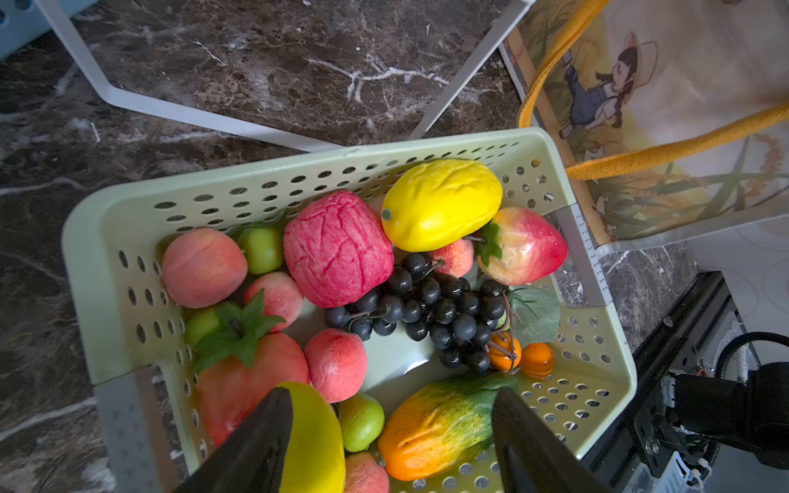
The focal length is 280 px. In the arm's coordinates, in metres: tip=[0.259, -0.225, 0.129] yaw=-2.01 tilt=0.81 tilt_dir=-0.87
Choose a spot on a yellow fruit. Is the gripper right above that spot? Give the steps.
Yellow fruit: at (315, 436)
Going straight down, the gripper lands at: (335, 372)
Error right in the image ~ -0.019 m
Error up in the image ~ -0.014 m
Image right, in the arm's axes = (cos(yaw), sin(yaw)) = (cos(-2.01), sin(-2.01)) = (-0.425, -0.905)
Image up, in the arm's axes = (-sin(yaw), cos(yaw)) = (0.905, -0.425)
Move = error right * image right + error up * image up = -0.019 * (-0.425, -0.905) + (-0.014) * (0.905, -0.425) = (-0.005, 0.023) m
Goal = tip + move = (0.259, -0.225) + (-0.005, 0.023) = (0.254, -0.202) m
Length of the move = sqrt((-0.005)**2 + 0.023**2) = 0.024 m
Lined up (within 0.02 m)? 0.024 >= 0.02, so no
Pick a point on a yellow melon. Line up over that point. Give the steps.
Yellow melon: at (442, 204)
Going straight down, the gripper lands at: (335, 372)
Error right in the image ~ 0.044 m
Error up in the image ~ 0.085 m
Image right, in the arm's axes = (cos(yaw), sin(yaw)) = (cos(-2.01), sin(-2.01)) = (-0.425, -0.905)
Image up, in the arm's axes = (-sin(yaw), cos(yaw)) = (0.905, -0.425)
Move = error right * image right + error up * image up = 0.044 * (-0.425, -0.905) + 0.085 * (0.905, -0.425) = (0.058, -0.076) m
Goal = tip + move = (0.259, -0.225) + (0.058, -0.076) = (0.317, -0.301) m
Length of the move = sqrt(0.058**2 + (-0.076)**2) = 0.096 m
Lined up before moving (within 0.02 m)? 0.096 >= 0.02, so no
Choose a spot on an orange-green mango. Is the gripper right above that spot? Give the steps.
Orange-green mango: at (436, 422)
Going straight down, the gripper lands at: (335, 372)
Error right in the image ~ 0.068 m
Error up in the image ~ -0.033 m
Image right, in the arm's axes = (cos(yaw), sin(yaw)) = (cos(-2.01), sin(-2.01)) = (-0.425, -0.905)
Image up, in the arm's axes = (-sin(yaw), cos(yaw)) = (0.905, -0.425)
Move = error right * image right + error up * image up = 0.068 * (-0.425, -0.905) + (-0.033) * (0.905, -0.425) = (-0.059, -0.048) m
Goal = tip + move = (0.259, -0.225) + (-0.059, -0.048) = (0.200, -0.273) m
Length of the move = sqrt((-0.059)**2 + (-0.048)**2) = 0.076 m
Lined up (within 0.02 m)? 0.076 >= 0.02, so no
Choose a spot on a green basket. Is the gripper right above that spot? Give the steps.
Green basket: at (107, 238)
Going straight down, the gripper lands at: (335, 372)
Error right in the image ~ -0.098 m
Error up in the image ~ 0.056 m
Image right, in the arm's axes = (cos(yaw), sin(yaw)) = (cos(-2.01), sin(-2.01)) = (-0.425, -0.905)
Image up, in the arm's axes = (-sin(yaw), cos(yaw)) = (0.905, -0.425)
Move = error right * image right + error up * image up = -0.098 * (-0.425, -0.905) + 0.056 * (0.905, -0.425) = (0.092, 0.065) m
Goal = tip + move = (0.259, -0.225) + (0.092, 0.065) = (0.351, -0.160) m
Length of the move = sqrt(0.092**2 + 0.065**2) = 0.113 m
Lined up (within 0.02 m)? 0.113 >= 0.02, so no
